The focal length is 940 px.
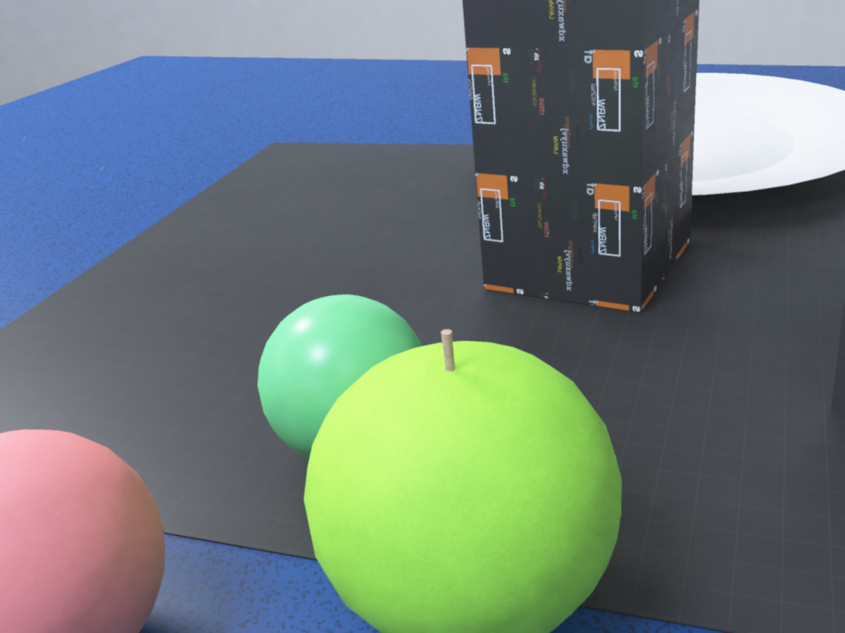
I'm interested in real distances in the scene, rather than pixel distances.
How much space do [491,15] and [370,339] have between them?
0.151m

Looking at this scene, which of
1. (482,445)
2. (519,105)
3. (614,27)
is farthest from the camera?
(519,105)

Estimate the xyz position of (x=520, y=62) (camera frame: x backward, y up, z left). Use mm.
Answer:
(-367, 100, -38)

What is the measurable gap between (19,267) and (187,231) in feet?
0.298

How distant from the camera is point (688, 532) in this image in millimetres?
273

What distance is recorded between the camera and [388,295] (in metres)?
0.431

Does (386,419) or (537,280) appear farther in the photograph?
(537,280)

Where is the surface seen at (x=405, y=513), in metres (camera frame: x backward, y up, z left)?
(-0.204, -0.043, 0.004)

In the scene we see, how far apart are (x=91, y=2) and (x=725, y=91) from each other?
12.924ft

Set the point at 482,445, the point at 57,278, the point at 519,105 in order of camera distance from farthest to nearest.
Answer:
the point at 57,278 → the point at 519,105 → the point at 482,445

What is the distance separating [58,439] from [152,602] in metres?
0.048

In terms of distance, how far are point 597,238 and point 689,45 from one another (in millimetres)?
92

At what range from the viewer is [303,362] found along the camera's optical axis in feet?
0.943

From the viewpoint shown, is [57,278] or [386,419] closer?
[386,419]

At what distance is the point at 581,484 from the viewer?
21.1 centimetres

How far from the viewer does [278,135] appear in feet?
2.247

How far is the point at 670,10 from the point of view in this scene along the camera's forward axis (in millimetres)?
362

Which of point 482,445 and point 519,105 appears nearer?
point 482,445

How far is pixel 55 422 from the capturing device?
36.1 centimetres

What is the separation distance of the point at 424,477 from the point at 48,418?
0.217m

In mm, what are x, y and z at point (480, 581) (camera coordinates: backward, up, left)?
(-203, -57, -13)

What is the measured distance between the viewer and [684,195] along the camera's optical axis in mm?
426

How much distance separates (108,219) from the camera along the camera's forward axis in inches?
22.06
